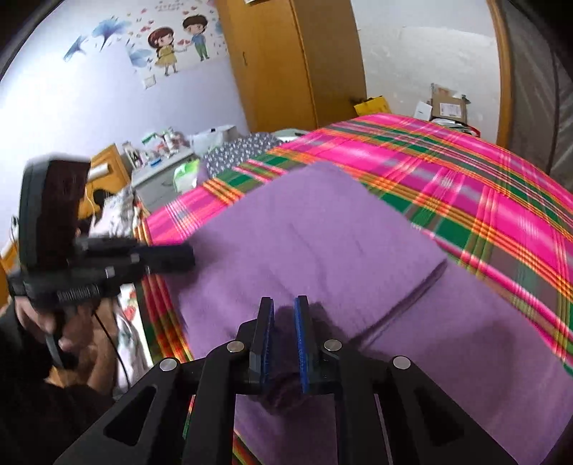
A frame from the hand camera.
Between pixel (289, 375) and pixel (109, 198), the more distant from the lens is pixel (109, 198).
A straight line from pixel (144, 196) to pixel (277, 291) would be 124.1 centimeters long.
Pixel (144, 196) appears at a camera distance of 104.6 centimeters.
The nearer to the camera, of pixel (454, 197) and pixel (234, 184), is pixel (454, 197).
Pixel (143, 196) has a depth from the camera of 104.0 centimeters.
The depth of pixel (277, 291) is 14.2 centimeters.
